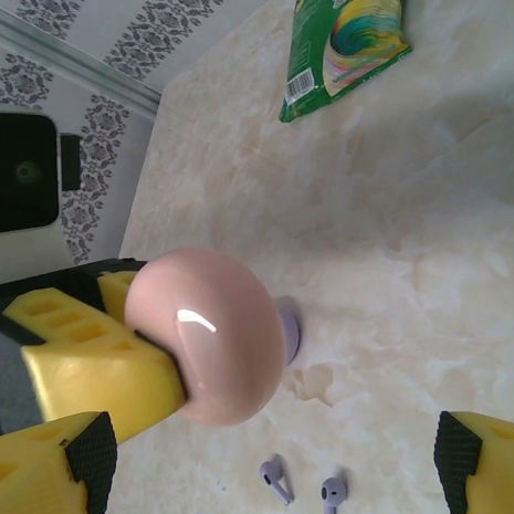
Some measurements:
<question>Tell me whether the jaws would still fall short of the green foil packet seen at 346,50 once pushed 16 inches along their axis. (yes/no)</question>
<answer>no</answer>
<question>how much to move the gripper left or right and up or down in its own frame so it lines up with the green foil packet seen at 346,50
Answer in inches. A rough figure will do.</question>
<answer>Move 2 inches right and 3 inches up.</answer>
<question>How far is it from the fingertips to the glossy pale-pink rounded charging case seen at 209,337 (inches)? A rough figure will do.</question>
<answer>1 inch away.</answer>
